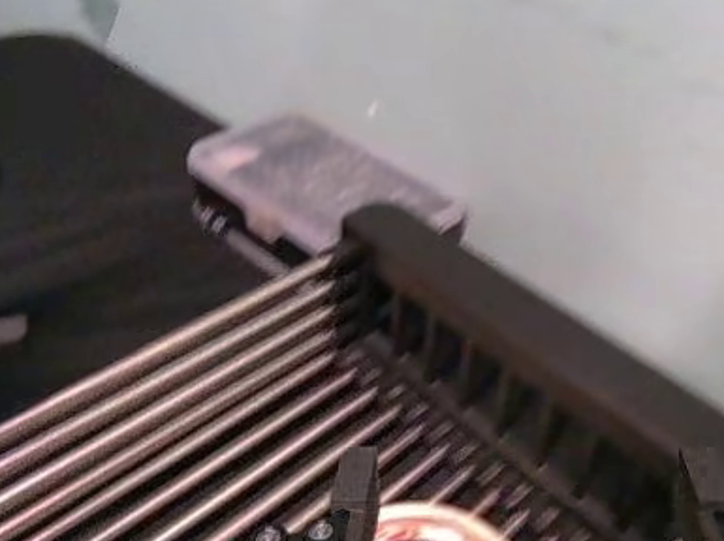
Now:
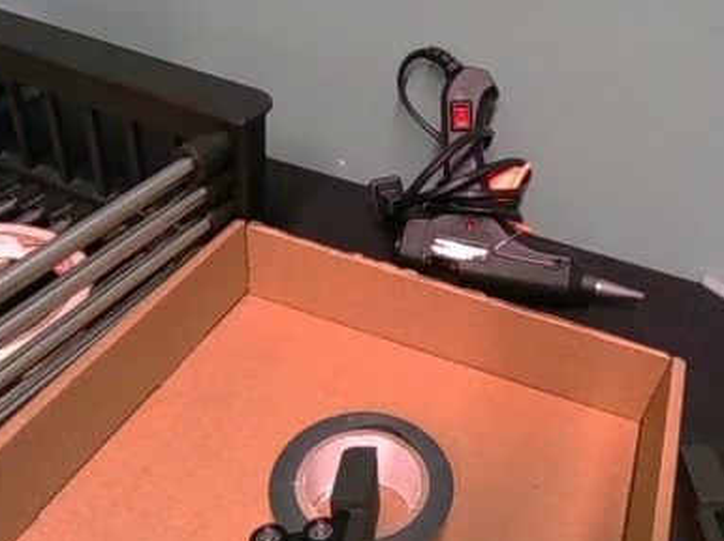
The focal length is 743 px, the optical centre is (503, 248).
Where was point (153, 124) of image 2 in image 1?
[626, 453]
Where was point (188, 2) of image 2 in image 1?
[637, 233]
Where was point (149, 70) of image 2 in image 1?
[627, 377]
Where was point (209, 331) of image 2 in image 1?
out of view
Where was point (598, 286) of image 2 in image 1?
out of view
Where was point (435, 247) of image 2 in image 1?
out of view
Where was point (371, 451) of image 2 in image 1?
out of view
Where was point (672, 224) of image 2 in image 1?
out of view
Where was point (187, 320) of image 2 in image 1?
out of view
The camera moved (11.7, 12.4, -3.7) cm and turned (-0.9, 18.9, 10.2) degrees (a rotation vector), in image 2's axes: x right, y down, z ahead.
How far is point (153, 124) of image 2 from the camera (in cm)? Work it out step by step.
In image 1: (626, 453)
Lens distortion: small
With the camera's turn undone = (626, 453) rotated by (0.9, -18.9, -10.2) degrees = (413, 436)
Disparity in y = 436 − 124 = 312 px
Pixels from centre = 436 − 248 = 188 px
Depth = (focal length × move down − pixels from centre × move ahead) / disparity = (743 × 12.4 − 188 × (-3.7)) / 312 = (9213.2 − (-695.6)) / 312 = 9908.8 / 312 = 31.8 cm
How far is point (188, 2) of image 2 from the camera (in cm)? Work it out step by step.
In image 1: (637, 233)
Lens distortion: small
With the camera's turn undone = (637, 233) rotated by (0.9, -18.9, -10.2) degrees = (385, 220)
Disparity in y = 220 − 2 = 218 px
Pixels from centre = 220 − 248 = -28 px
Depth = (focal length × move down − pixels from centre × move ahead) / disparity = (743 × 12.4 − (-28) × (-3.7)) / 218 = (9213.2 − 103.6) / 218 = 9109.6 / 218 = 41.8 cm
